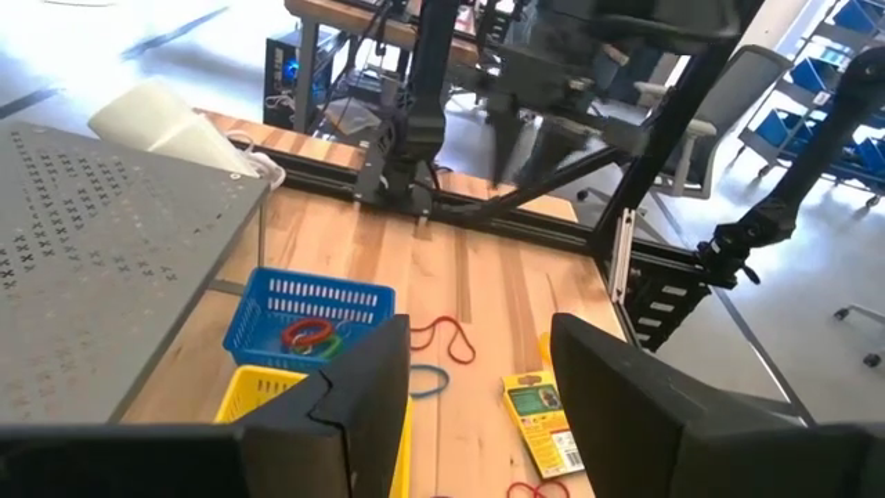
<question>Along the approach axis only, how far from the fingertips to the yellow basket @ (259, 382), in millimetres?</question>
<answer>Approximately 227 mm.</answer>
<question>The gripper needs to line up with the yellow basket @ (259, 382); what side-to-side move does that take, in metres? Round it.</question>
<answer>0.17 m left.</answer>
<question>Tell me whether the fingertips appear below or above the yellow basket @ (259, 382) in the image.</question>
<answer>Above.</answer>
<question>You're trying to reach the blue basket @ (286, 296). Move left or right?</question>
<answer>Left.</answer>
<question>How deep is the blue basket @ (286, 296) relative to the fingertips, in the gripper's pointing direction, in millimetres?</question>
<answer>Approximately 351 mm.</answer>
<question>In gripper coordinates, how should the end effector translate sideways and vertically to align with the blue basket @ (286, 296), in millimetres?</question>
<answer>187 mm left, then 159 mm down.</answer>
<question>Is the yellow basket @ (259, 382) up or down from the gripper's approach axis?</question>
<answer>Down.</answer>
